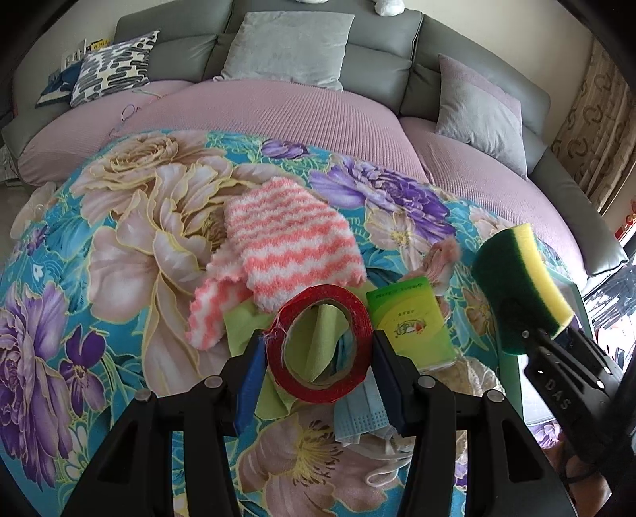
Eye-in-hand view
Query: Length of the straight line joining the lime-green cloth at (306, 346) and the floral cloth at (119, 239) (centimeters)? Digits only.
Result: 20.4
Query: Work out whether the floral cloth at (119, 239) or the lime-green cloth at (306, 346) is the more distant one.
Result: floral cloth
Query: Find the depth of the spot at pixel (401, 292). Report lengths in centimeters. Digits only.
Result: 15.9
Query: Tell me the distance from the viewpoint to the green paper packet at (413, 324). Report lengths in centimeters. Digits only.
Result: 14.2
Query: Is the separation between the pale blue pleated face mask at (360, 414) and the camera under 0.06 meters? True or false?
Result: False.
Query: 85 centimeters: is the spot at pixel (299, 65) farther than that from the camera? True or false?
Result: False.
